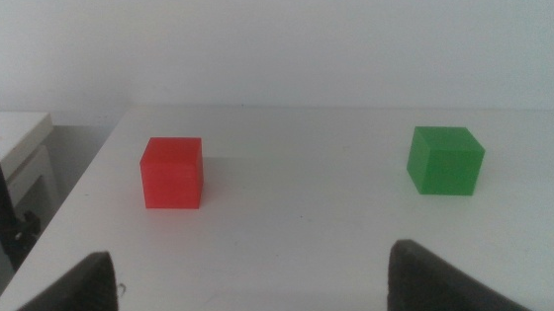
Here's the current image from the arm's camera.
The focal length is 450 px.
Question: Which side would I find the red cube at [172, 172] on relative to my fingers, left or right?
Answer: left

Question: Tell me whether the jaws would still fall short of the red cube at [172, 172] once pushed 24 inches along their axis. Answer yes or no.
Answer: no

Question: The gripper tips — how far from the green cube at [445, 159], in inches? No need to be exact.
Answer: 14

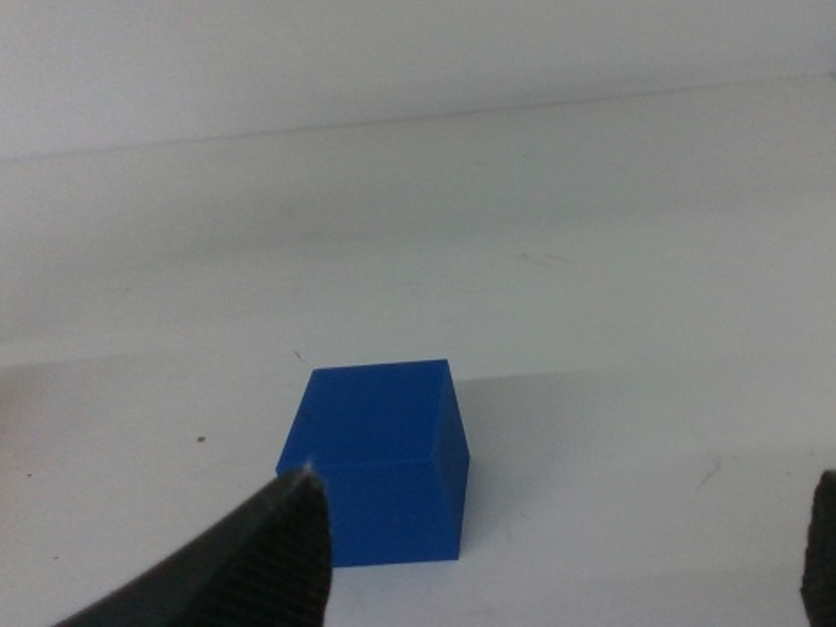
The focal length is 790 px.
Question: Which side would I find the blue cube at [376, 461] on relative to my fingers, left or right?
Answer: left

Question: Tell me whether the jaws would still fall short of the blue cube at [376, 461] once pushed 2 inches along their axis. Answer yes or no.
Answer: yes

